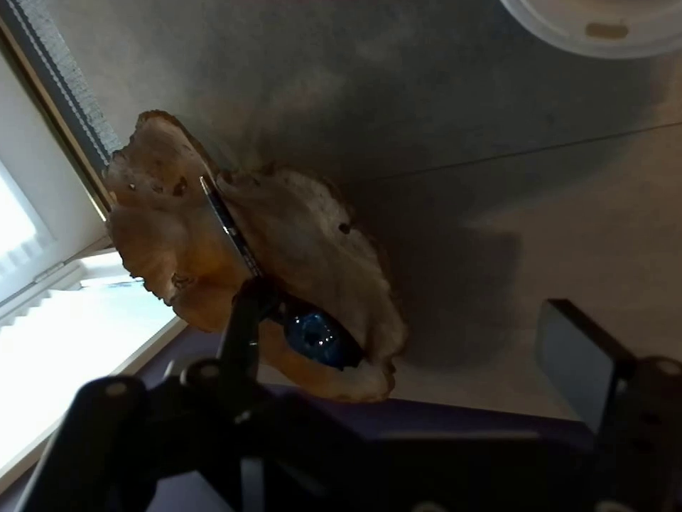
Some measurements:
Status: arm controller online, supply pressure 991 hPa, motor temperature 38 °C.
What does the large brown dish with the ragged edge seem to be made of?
It seems to be made of wood.
How far is the grey tabletop at x=611, y=185 located from the natural-edge wooden bowl at x=298, y=257? A rough figure will do.
About 24 cm
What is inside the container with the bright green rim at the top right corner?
The container at the top right has a white rim, not a bright green one, and too little of it is in view to tell what it holds.
What is the distance between the camera and the surface at x=143, y=212? A rough figure will do.
About 47 cm
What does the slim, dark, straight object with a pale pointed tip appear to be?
It appears to be a pen.
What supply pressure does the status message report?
The reported supply pressure is 991 hPa.
